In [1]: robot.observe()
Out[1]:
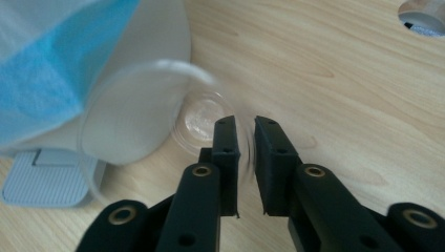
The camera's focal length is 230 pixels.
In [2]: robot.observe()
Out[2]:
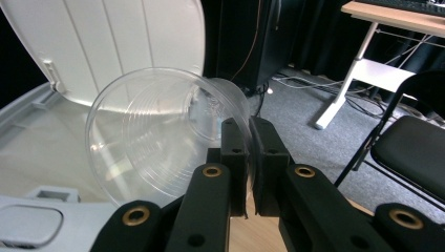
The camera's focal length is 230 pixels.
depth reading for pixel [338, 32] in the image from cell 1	0.21 metres
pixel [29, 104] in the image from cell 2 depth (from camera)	0.22 metres
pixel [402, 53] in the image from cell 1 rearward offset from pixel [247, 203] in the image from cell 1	0.03 metres
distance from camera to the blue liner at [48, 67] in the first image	0.07 metres
